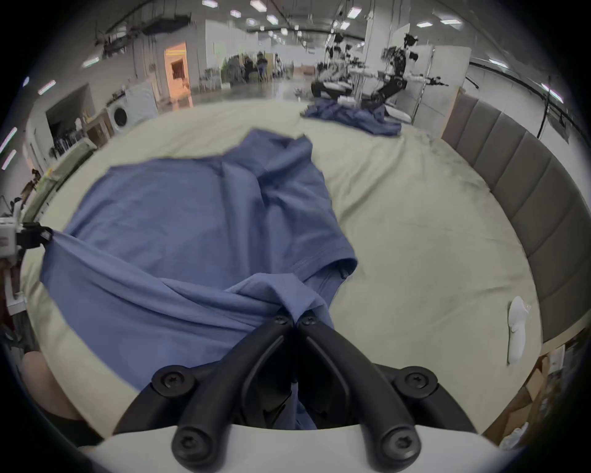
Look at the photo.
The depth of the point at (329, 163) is 30 centimeters.
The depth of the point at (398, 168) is 33 centimeters.
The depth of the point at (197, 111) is 58 centimeters.
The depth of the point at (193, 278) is 15 centimeters.
